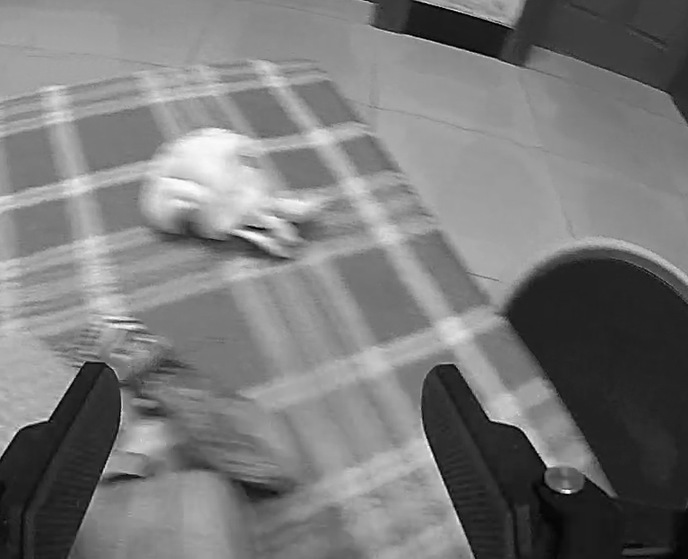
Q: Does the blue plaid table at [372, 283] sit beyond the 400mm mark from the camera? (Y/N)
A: N.
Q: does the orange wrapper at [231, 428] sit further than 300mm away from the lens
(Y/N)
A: N.
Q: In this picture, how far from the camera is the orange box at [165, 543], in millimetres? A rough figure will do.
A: It's roughly 144mm from the lens.
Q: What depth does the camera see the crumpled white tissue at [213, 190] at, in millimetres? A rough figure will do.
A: I'd estimate 249mm.
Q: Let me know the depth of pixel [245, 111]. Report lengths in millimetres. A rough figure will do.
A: That's 344mm.
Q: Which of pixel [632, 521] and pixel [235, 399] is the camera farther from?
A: Pixel [235, 399], I'd say.
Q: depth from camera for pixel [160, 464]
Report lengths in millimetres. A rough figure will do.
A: Around 200mm.
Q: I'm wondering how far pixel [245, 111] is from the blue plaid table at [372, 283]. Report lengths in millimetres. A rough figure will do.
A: 151mm
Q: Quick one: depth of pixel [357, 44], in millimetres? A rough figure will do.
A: It's 1558mm away.
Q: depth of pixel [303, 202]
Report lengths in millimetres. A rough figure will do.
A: Estimated at 275mm.
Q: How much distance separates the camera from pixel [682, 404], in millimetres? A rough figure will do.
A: Close to 389mm.
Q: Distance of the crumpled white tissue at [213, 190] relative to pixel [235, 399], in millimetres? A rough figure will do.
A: Around 101mm, point to point.
